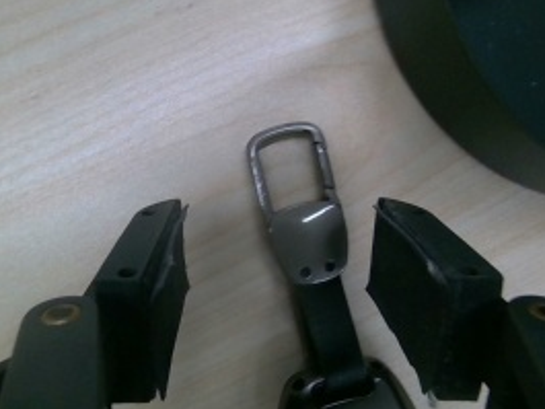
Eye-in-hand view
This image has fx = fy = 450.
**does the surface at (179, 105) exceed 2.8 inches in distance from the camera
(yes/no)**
Yes.

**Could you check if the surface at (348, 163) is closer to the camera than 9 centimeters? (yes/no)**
No.

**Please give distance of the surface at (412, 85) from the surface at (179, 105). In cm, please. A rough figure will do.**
6

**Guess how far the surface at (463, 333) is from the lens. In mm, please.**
75

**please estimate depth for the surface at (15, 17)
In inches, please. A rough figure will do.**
4

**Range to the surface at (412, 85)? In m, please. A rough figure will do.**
0.13

